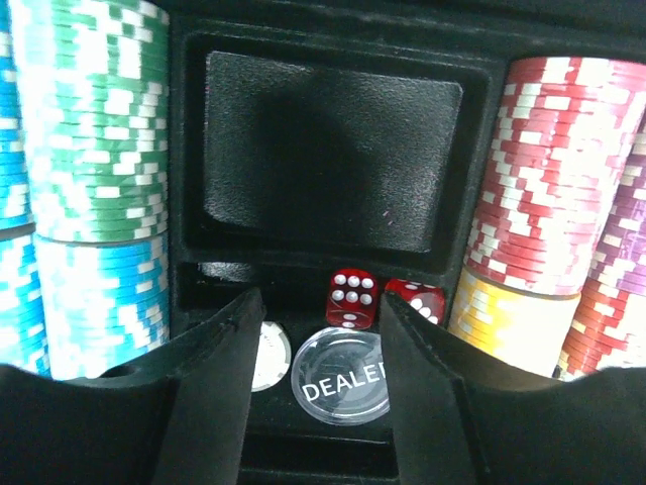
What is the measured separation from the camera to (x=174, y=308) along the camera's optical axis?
14.4 cm

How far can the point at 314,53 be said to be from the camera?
12.5cm

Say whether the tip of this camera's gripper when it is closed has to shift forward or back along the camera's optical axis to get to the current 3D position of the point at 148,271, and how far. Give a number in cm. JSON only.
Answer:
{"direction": "back", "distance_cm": 2.1}

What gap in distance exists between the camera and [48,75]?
0.329ft

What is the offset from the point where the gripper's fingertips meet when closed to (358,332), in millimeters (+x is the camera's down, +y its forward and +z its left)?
(16, 15, -16)

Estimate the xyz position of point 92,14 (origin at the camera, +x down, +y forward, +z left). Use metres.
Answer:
(-0.058, 0.097, 0.058)

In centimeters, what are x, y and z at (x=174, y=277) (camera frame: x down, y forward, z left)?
(1.1, 14.1, 5.3)

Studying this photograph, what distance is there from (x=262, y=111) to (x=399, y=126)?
1.94 inches

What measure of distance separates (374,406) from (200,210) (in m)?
0.114

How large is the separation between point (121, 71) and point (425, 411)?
11.3 centimetres

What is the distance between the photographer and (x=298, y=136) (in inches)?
5.65

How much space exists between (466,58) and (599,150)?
4.7 centimetres

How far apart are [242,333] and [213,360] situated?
0.027 m

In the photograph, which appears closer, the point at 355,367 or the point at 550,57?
the point at 550,57

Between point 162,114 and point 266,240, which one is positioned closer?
point 162,114

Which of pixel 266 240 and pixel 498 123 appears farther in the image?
pixel 266 240

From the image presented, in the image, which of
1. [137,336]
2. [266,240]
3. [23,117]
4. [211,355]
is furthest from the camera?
[266,240]

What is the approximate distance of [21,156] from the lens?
0.122m

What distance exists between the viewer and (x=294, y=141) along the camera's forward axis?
0.473ft

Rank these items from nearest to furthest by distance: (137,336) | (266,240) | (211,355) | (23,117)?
(211,355) < (23,117) < (137,336) < (266,240)

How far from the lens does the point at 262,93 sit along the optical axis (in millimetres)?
138

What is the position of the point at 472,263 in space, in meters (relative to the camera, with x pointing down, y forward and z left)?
(0.006, 0.135, -0.051)

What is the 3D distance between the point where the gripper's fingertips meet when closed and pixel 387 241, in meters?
0.035

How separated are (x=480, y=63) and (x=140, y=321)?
13.7 centimetres

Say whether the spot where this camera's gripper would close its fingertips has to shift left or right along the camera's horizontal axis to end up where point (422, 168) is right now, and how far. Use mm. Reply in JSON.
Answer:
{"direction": "right", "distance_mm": 39}

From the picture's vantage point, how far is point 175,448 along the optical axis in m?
0.063

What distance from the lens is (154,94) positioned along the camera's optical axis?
11.5 cm
